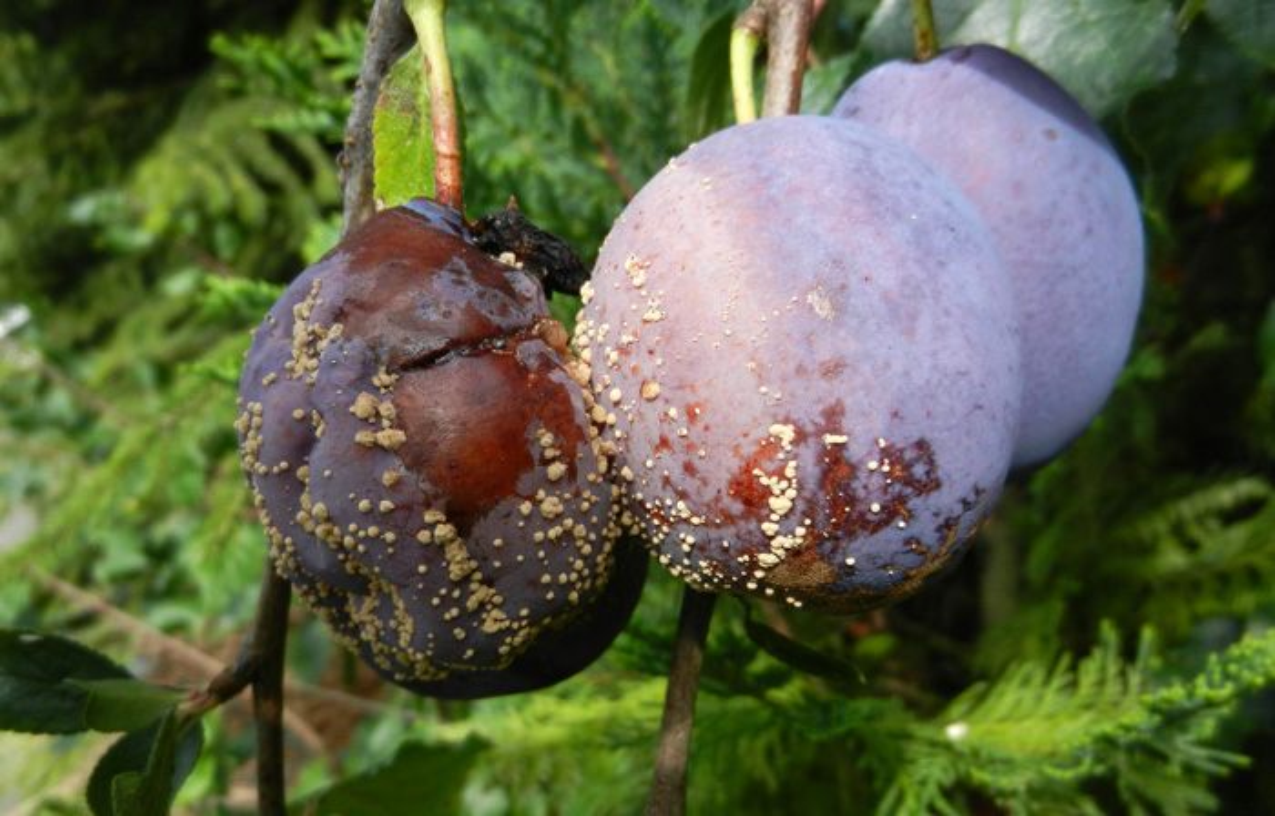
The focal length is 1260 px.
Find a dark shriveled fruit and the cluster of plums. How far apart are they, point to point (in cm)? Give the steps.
Dark shriveled fruit: at (434, 465), depth ≈ 10.4 cm
Cluster of plums: at (698, 381), depth ≈ 10.5 cm
Difference in the image plane ≈ 2.3 cm
Depth difference = 10.5 − 10.4 = 0.1 cm
Total distance = √(difference in the image plane² + depth difference²) = √(2.3² + 0.1²) = 2.3 cm
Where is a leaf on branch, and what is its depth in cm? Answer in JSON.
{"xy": [403, 133], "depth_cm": 12.2}
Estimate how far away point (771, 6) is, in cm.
12.9
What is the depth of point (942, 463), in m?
0.11
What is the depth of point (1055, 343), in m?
0.13
